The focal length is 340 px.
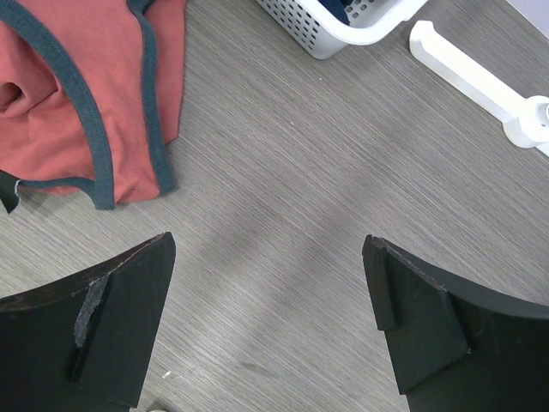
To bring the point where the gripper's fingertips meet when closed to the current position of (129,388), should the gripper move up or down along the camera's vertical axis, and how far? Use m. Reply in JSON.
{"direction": "down", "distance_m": 0.041}

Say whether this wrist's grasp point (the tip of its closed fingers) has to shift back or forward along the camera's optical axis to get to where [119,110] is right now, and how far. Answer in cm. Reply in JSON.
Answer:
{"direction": "forward", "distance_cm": 12.0}

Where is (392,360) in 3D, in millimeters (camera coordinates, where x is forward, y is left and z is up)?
(122, -43, -56)

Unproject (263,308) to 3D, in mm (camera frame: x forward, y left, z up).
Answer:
(337, 12, -103)

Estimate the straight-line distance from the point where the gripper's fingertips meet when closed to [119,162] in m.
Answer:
0.194

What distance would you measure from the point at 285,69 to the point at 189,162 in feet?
0.488

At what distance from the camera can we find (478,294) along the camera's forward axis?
8.4 centimetres

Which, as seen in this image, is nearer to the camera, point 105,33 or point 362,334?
point 105,33

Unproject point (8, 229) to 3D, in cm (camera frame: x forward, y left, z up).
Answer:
(30.5, 24.6, -2.2)

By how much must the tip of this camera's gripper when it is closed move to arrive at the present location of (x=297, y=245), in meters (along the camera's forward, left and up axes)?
(0.201, -0.025, -0.023)

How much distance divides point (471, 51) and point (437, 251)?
10.09 inches

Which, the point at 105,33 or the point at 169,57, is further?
the point at 169,57

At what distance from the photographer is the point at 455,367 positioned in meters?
0.079

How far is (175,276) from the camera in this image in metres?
0.326

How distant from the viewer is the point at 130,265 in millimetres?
107

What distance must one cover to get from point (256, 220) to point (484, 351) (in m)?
0.285

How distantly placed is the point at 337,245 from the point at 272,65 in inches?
8.22

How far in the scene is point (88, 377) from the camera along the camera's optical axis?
0.274 ft

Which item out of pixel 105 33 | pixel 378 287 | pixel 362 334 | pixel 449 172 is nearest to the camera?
pixel 378 287

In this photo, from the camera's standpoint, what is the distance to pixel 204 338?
0.323 metres

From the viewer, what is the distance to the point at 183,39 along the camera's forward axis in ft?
1.135

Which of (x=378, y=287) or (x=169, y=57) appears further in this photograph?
(x=169, y=57)

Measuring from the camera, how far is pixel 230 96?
35.7 cm

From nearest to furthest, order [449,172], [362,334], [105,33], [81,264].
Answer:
[105,33], [81,264], [362,334], [449,172]

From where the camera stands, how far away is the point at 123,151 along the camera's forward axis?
282 millimetres

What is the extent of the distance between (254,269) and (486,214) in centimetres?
28.3

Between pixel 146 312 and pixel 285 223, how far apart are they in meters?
0.239
